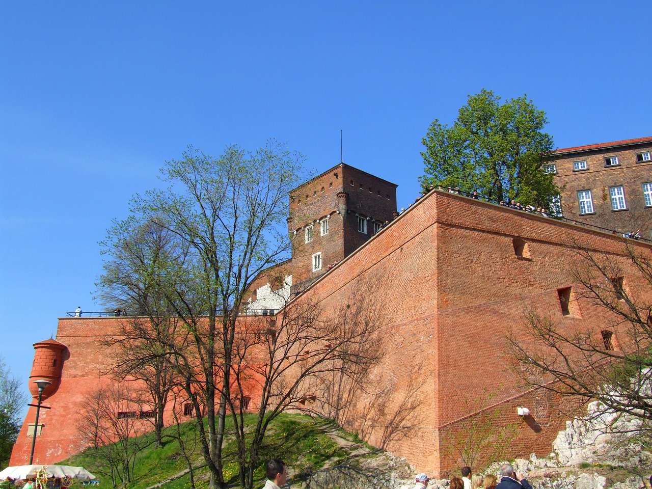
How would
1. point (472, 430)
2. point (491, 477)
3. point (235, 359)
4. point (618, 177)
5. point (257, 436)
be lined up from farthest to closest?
point (618, 177) → point (235, 359) → point (257, 436) → point (472, 430) → point (491, 477)

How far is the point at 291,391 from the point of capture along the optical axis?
17.7 m

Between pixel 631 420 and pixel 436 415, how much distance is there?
484 cm

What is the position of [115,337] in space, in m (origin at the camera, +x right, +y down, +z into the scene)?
(-11.15, 4.92, 30.78)

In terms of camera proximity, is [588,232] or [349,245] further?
[349,245]

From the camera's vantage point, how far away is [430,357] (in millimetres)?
16094

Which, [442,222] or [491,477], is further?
[442,222]

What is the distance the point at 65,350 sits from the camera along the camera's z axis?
30906 millimetres

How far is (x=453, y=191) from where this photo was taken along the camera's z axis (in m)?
20.3

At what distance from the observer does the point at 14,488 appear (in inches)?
840

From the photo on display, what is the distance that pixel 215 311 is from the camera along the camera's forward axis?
19.9 meters

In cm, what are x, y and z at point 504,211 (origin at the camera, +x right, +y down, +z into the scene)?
(580, -107, 1892)

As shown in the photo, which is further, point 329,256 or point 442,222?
point 329,256

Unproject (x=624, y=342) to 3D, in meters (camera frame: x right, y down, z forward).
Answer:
(9.74, 3.18, 18.95)

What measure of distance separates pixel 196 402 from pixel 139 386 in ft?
44.2

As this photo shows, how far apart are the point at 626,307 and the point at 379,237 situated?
8.88 metres

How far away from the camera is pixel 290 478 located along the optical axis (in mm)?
17547

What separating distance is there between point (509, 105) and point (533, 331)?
49.9ft

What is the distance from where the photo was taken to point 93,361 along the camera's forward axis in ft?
101

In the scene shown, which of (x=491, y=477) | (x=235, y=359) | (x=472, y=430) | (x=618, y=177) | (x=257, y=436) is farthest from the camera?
(x=618, y=177)

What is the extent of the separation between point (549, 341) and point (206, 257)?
37.0ft

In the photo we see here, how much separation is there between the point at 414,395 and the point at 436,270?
3607mm

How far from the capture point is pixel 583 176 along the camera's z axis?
3547cm
